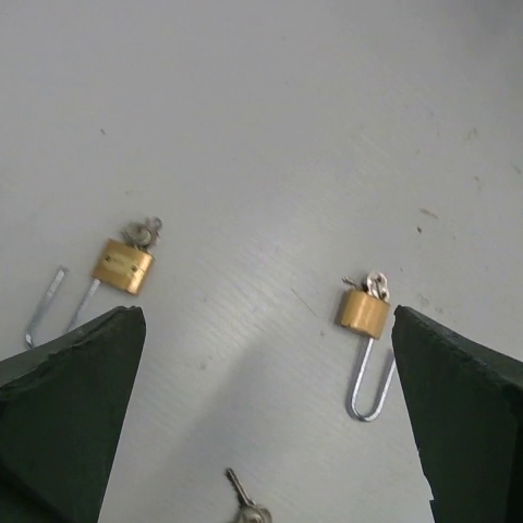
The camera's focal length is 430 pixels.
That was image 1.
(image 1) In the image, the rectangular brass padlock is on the left.
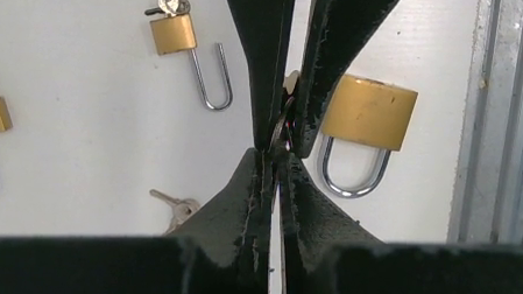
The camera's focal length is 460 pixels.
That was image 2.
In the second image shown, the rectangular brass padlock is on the left.
